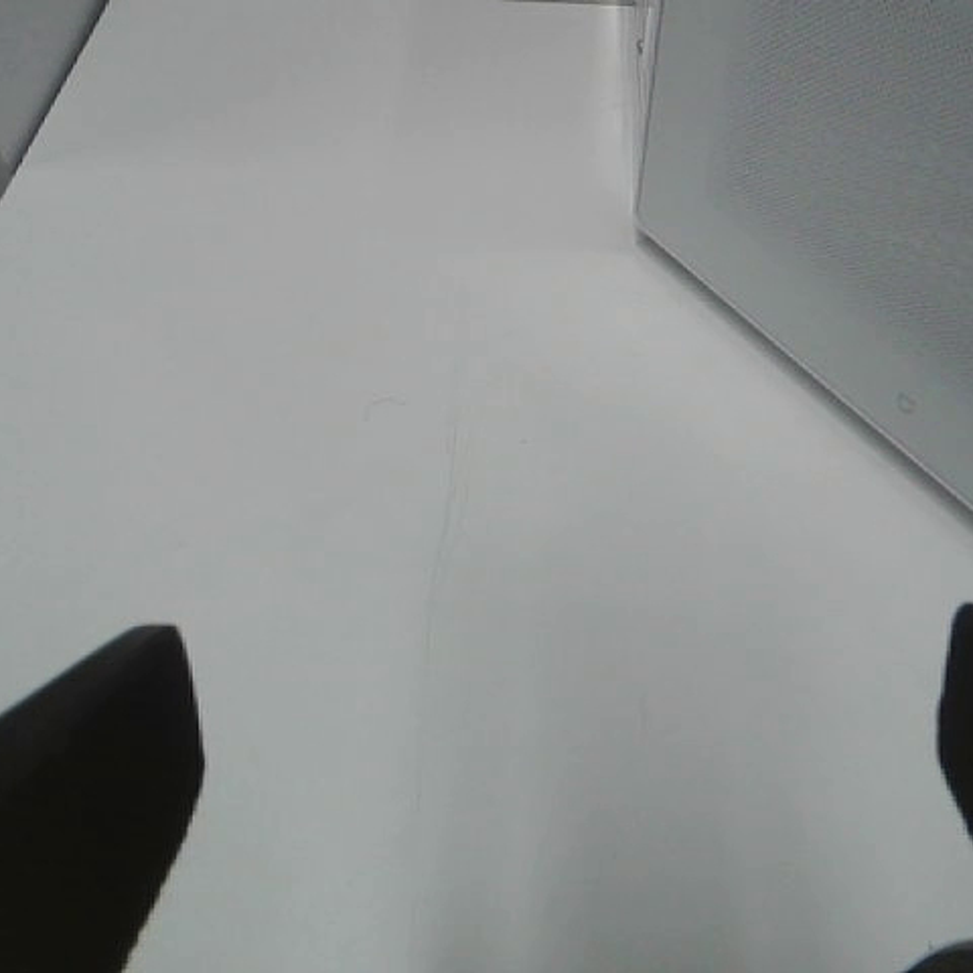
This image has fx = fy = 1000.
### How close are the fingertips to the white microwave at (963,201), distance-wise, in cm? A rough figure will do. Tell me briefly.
That's about 29 cm.

